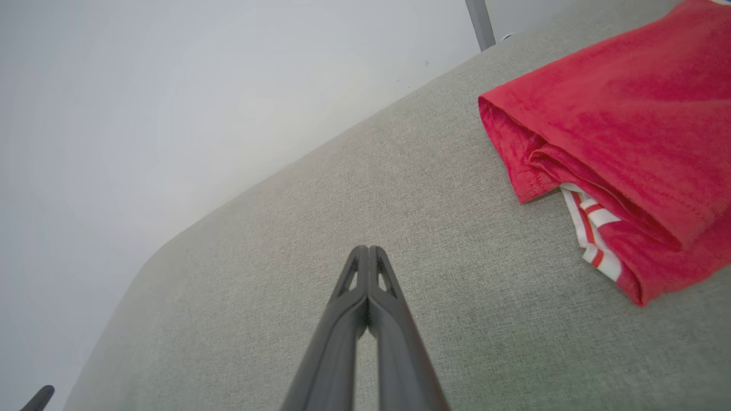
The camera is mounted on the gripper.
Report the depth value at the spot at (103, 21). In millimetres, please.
Maybe 499 mm.
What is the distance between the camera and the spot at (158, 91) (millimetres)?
About 603 mm.
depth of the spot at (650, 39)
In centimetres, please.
Its depth is about 15.7 cm.
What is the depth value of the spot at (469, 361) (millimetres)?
157 mm, roughly.
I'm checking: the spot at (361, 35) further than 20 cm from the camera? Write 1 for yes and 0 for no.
1
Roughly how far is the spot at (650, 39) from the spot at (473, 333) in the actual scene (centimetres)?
Best guess: 20.6 cm.
